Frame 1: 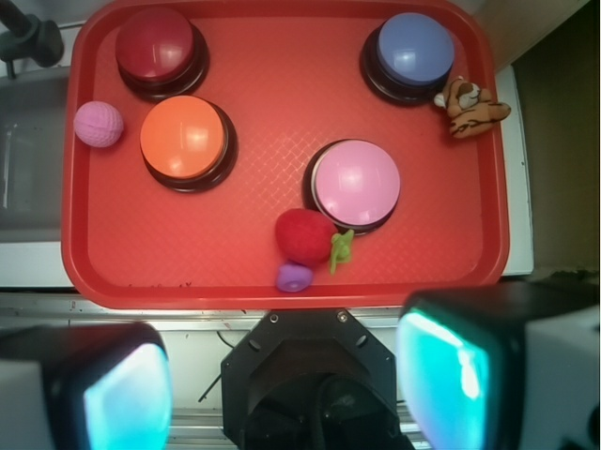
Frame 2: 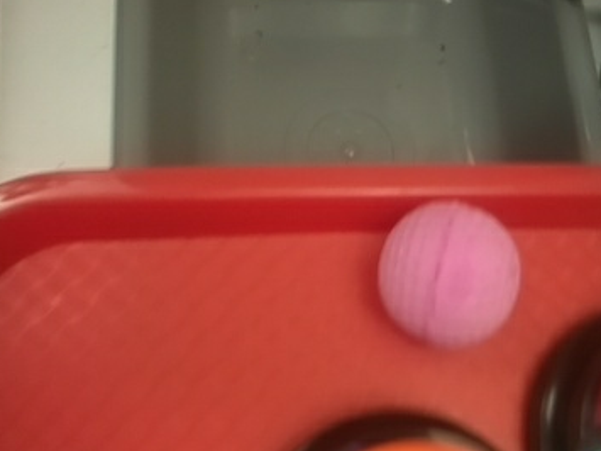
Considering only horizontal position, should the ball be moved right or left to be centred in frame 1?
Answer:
Right.
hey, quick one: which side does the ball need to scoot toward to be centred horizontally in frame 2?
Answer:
Left.
